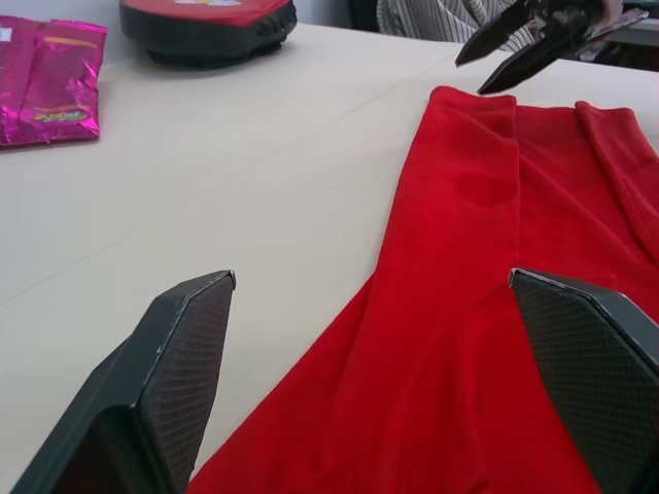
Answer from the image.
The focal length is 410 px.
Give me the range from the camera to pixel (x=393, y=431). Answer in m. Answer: 0.139 metres
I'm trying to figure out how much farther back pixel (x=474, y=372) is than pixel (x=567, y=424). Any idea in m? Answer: 0.077 metres
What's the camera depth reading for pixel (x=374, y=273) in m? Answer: 0.217 metres
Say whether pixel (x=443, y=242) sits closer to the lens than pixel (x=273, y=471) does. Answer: no
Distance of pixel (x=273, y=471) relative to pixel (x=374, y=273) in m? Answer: 0.110 metres
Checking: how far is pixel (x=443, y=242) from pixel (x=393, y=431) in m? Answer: 0.114 metres
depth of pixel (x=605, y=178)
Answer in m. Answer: 0.292 metres
